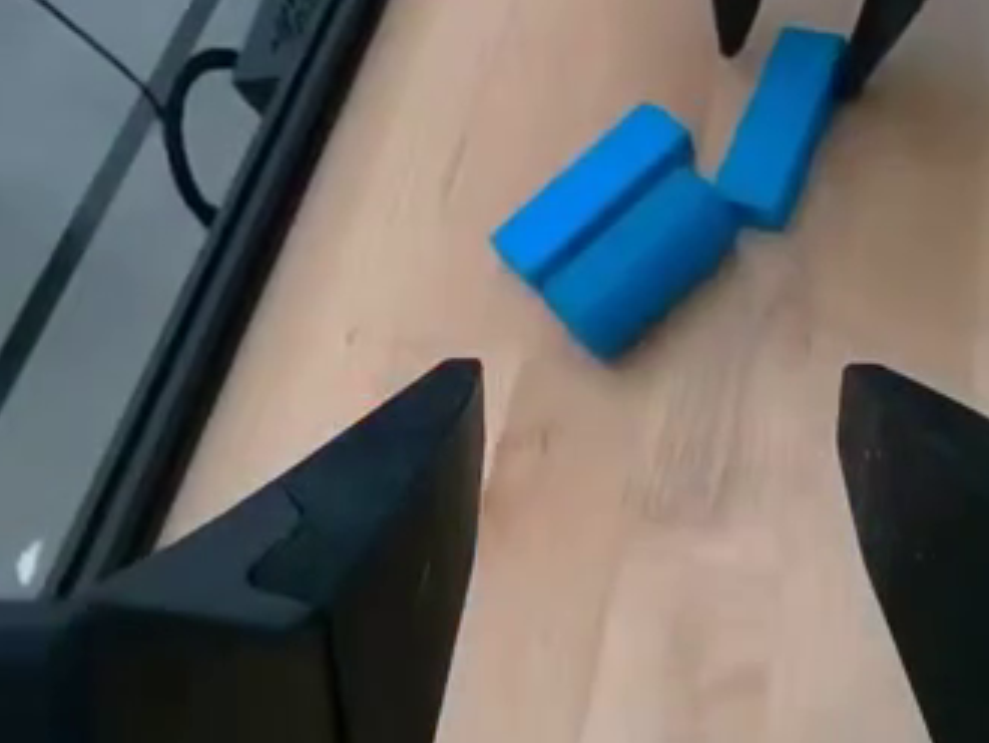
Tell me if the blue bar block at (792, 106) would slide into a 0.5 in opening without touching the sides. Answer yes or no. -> No
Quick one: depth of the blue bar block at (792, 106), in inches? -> 13.0 in
